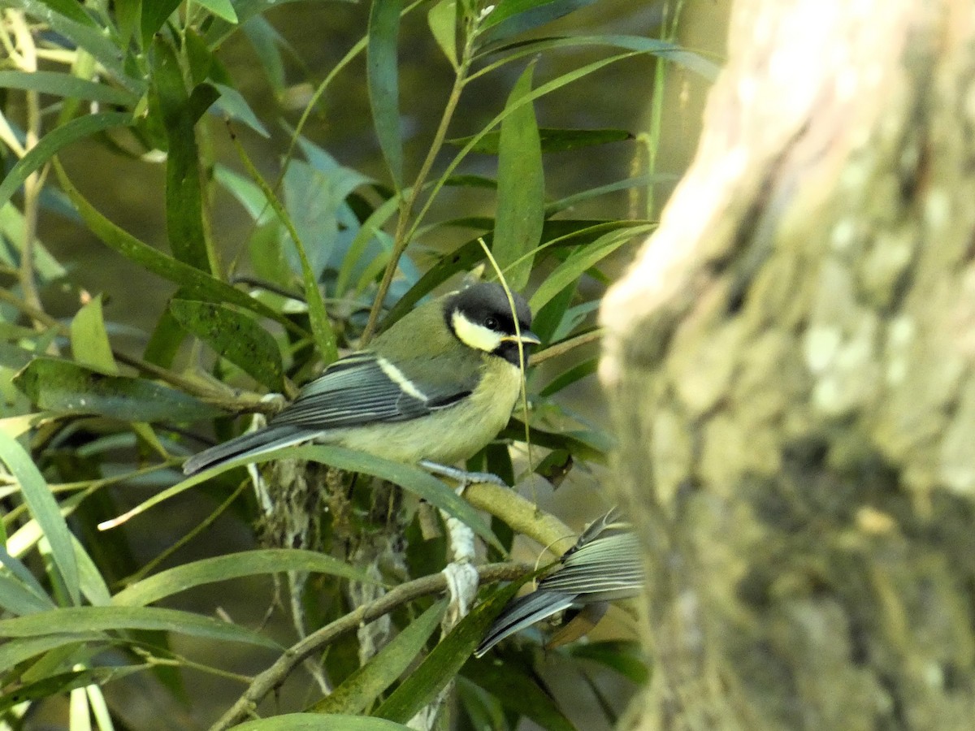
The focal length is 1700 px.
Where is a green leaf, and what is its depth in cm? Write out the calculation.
Location: (233, 572)
Opposite edges: (112, 598), (364, 572)
Apparent size = sqrt((364 - 112)^2 + (598 - 572)^2) = 253 px
Actual size: about 7.5 cm
Distance from the camera = focal length * actual size / apparent size = 1700 * 7.5 / 253 = 50.4 cm
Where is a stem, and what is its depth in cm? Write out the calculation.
Location: (419, 182)
Opposite edges: (364, 343), (474, 21)
Apparent size = sqrt((474 - 364)^2 + (343 - 21)^2) = 340 px
Actual size: about 11.2 cm
Distance from the camera = focal length * actual size / apparent size = 1700 * 11.2 / 340 = 56.0 cm
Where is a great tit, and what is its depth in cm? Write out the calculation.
Location: (409, 388)
Opposite edges: (186, 473), (535, 335)
Apparent size = sqrt((535 - 186)^2 + (473 - 335)^2) = 375 px
Actual size: about 14.7 cm
Distance from the camera = focal length * actual size / apparent size = 1700 * 14.7 / 375 = 66.6 cm
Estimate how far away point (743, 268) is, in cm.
35.2
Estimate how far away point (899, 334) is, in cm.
34.4
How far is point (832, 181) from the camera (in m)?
0.347
